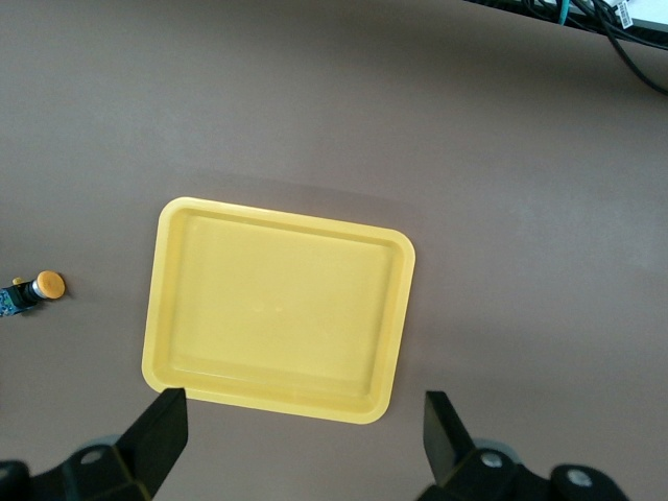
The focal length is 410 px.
Figure out the distance from the fingertips to the yellow tray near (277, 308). Reply in plain English.

Close to 39.6 centimetres.

